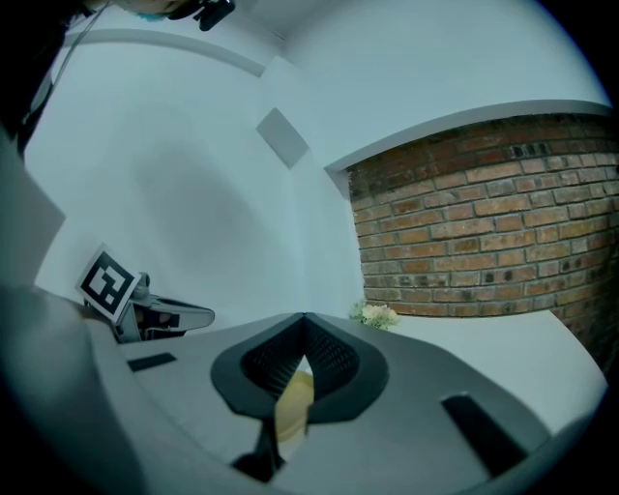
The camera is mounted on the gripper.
Prompt: How far back from the lens is the surface at [321, 261]? Tell me briefly.
Response: Depth: 22.0 inches.

Prompt: The surface at [292, 212] is how far from the camera? Tell me briefly.
Response: Close to 24.5 inches.

Prompt: Camera-to-surface at [323, 223] range? Tell me briefly.
Response: Approximately 21.1 inches.

Prompt: Any idea how far the surface at [382, 134] is from the surface at [321, 261]? Tell me briefly.
Response: roughly 20.0 inches

Prompt: The surface at [222, 194] nearer to the lens than the surface at [347, 236]?
Response: Yes.

Prompt: Which is at less depth: the surface at [368, 307] or the surface at [382, 134]? Answer in a sentence.
Response: The closer one is the surface at [382, 134].

